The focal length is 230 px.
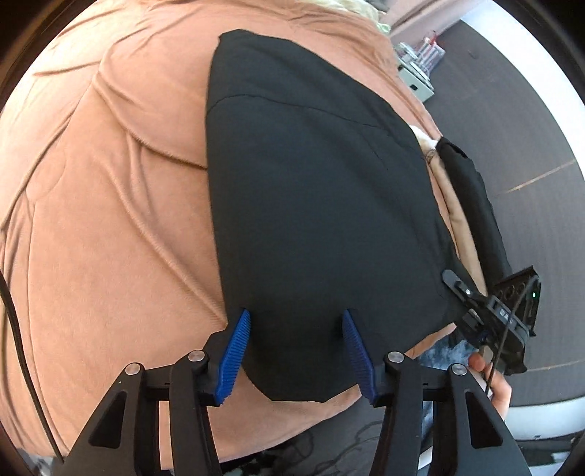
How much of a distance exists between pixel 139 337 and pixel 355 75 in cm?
55.2

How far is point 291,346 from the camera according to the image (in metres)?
0.12

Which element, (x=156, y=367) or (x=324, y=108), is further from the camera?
(x=324, y=108)

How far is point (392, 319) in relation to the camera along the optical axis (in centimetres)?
16.8

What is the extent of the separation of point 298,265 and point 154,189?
0.407 ft

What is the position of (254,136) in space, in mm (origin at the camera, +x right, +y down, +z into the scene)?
(-28, -86, 148)

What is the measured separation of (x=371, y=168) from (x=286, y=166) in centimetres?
10.3

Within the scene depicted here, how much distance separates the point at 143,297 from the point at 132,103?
193 mm

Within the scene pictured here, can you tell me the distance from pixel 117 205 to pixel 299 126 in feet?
0.53

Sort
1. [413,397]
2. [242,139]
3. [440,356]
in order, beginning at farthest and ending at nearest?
[440,356] > [242,139] > [413,397]

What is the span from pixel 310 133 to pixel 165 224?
143 mm

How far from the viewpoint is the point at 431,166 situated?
36.6 cm

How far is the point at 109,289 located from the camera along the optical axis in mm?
112

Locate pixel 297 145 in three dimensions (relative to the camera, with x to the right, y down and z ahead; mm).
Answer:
(3, -84, 162)

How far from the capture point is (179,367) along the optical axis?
65mm

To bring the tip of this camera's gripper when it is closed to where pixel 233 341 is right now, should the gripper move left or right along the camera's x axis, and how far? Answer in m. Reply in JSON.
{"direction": "left", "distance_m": 0.025}

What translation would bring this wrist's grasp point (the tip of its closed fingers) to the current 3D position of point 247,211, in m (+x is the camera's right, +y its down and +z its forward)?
(-0.027, -0.060, 0.003)

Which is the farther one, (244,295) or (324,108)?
(324,108)

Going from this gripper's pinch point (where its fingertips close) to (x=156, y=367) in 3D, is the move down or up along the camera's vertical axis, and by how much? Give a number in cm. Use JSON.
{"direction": "down", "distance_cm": 4.0}

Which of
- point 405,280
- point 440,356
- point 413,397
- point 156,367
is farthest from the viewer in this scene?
point 440,356

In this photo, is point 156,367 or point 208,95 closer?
point 156,367

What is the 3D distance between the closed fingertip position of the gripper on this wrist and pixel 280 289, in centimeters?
1.6

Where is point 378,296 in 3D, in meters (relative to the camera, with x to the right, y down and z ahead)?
(0.066, 0.033, 0.162)

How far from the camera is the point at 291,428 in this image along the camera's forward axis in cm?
14.3

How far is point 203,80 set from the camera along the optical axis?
18.8 cm

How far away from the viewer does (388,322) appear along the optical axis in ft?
0.54

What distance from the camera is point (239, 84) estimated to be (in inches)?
6.67
